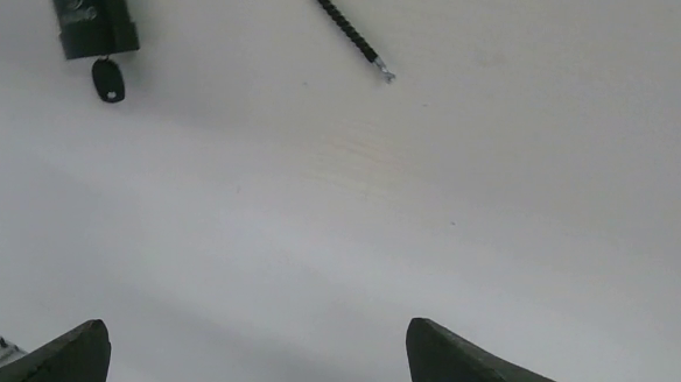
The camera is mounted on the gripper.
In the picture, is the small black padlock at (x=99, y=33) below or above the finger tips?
above
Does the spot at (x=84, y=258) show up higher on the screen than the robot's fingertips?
yes
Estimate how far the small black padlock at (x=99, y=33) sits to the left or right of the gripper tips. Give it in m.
0.099 metres left
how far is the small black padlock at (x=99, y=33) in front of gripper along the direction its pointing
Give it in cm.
approximately 22.6 centimetres
